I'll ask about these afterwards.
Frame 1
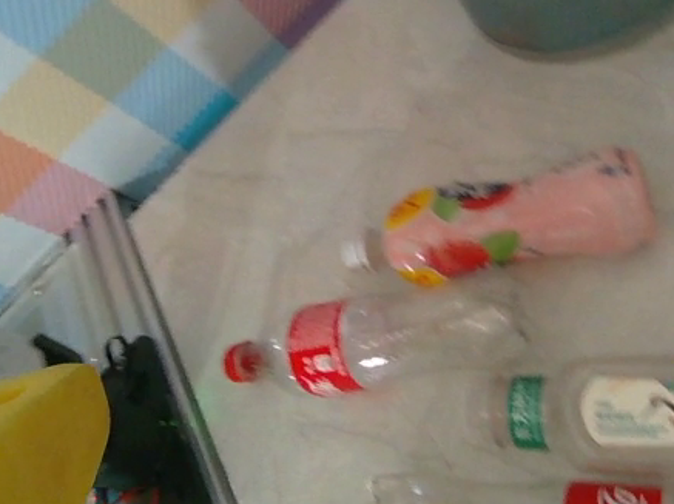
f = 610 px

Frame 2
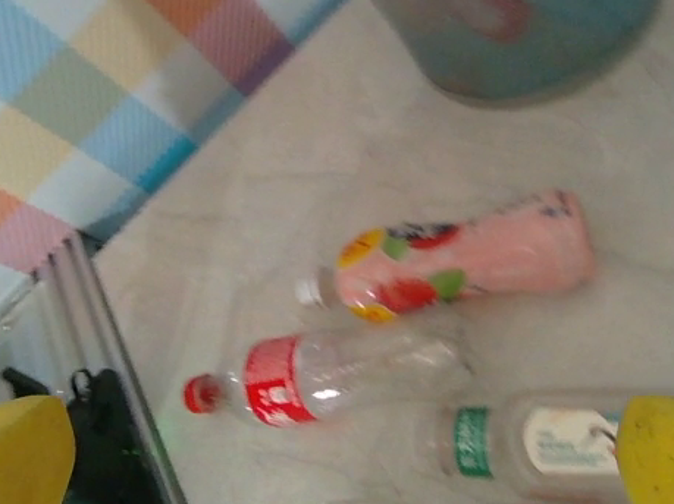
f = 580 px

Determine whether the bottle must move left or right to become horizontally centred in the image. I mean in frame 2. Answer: left
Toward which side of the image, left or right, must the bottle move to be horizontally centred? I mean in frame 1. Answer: left
